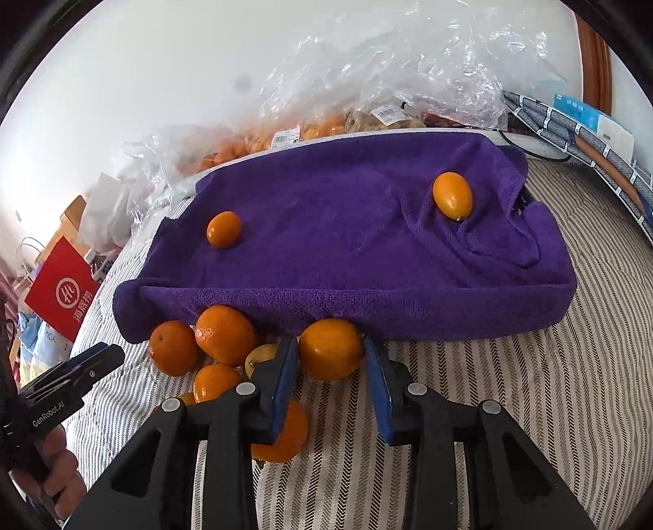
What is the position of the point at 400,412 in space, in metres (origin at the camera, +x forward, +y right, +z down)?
(0.070, 0.022, 0.043)

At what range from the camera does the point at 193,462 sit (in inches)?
2.12

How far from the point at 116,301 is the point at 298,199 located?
0.205m

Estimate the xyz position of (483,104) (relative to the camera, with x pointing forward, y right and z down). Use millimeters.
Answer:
(202, 178, -204)

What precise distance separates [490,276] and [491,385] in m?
0.067

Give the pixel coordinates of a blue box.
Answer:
(592, 122)

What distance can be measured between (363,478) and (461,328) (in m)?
0.089

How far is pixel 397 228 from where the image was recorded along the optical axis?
7.13 inches

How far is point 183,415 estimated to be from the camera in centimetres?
6.2

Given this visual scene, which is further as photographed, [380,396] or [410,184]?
[410,184]

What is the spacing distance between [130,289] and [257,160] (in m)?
0.209

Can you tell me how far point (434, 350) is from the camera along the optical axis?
0.413 ft

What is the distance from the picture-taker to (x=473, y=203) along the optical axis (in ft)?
0.564

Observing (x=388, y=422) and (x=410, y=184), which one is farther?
(x=410, y=184)

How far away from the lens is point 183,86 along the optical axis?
32.9cm

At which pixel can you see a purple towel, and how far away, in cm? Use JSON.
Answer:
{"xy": [347, 245], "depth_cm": 18.5}

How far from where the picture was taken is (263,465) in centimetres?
10.4

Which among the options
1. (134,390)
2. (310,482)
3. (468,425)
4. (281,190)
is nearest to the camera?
(468,425)

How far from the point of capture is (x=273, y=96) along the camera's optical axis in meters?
0.336
